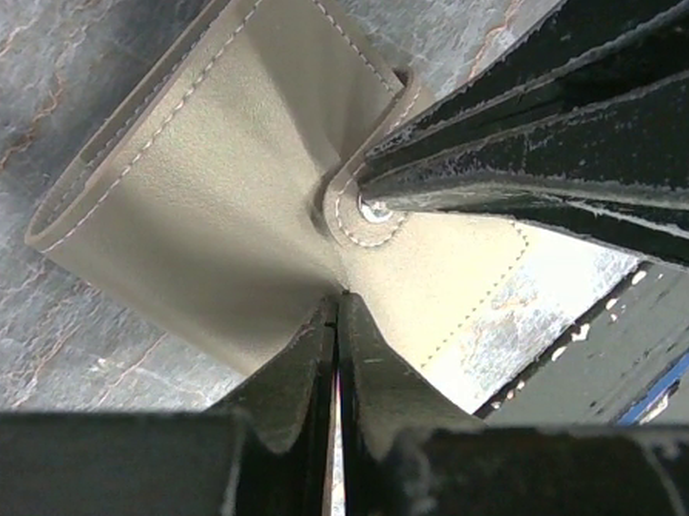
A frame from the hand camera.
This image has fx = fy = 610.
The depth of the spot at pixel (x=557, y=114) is 8.2 cm.
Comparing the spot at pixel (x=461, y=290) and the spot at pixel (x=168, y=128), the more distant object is the spot at pixel (x=461, y=290).
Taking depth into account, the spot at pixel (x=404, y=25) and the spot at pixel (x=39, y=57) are 8.5 cm apart.
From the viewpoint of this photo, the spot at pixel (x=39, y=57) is 11.7 cm away.
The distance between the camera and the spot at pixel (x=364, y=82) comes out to 12.8 cm.
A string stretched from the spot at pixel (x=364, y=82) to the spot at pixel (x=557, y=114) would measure 5.5 cm.
